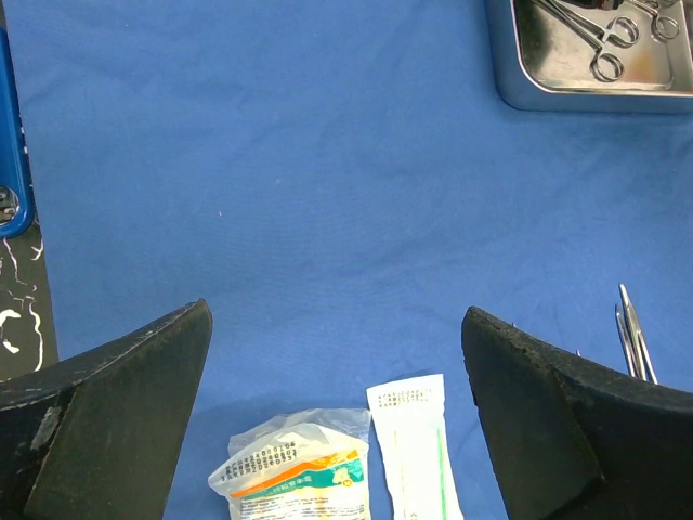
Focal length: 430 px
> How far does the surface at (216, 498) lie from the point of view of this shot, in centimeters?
28.3 centimeters from the camera.
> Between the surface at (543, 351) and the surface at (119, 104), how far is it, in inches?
About 12.7 inches.
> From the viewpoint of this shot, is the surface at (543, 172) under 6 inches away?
nope
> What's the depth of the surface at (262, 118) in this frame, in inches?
Close to 12.9 inches.
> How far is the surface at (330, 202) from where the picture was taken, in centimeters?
About 32.9 centimeters from the camera.
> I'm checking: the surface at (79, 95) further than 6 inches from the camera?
yep
